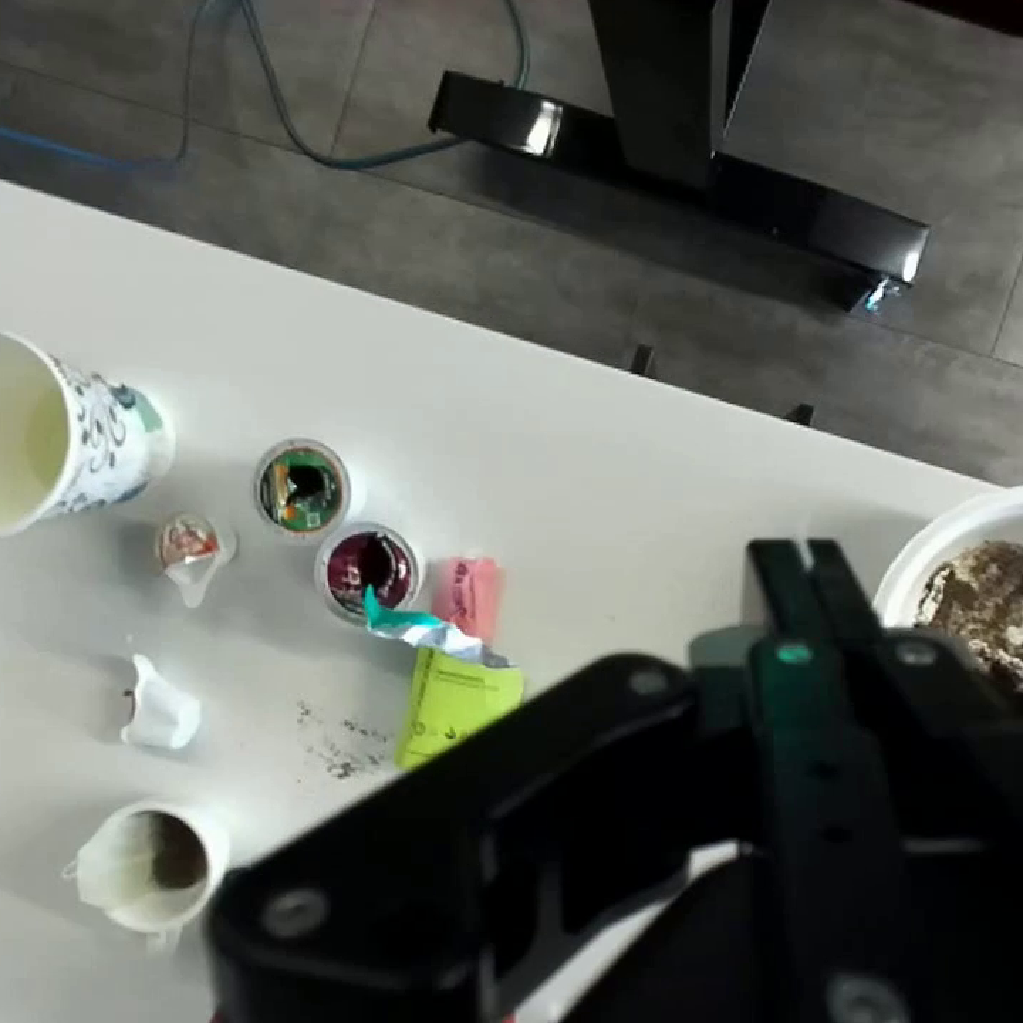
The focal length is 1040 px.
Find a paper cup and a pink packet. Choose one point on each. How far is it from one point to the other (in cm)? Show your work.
Paper cup: pixel (20, 442), depth ≈ 51.3 cm
Pink packet: pixel (469, 591), depth ≈ 52.7 cm
Offset in the image plane ≈ 23.1 cm
Depth offset = 52.7 − 51.3 = 1.4 cm
Total distance = √(offset in the image plane² + depth offset²) = √(23.1² + 1.4²) = 23.1 cm
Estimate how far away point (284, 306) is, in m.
0.540
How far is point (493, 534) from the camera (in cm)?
53.6
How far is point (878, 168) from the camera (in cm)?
136.1
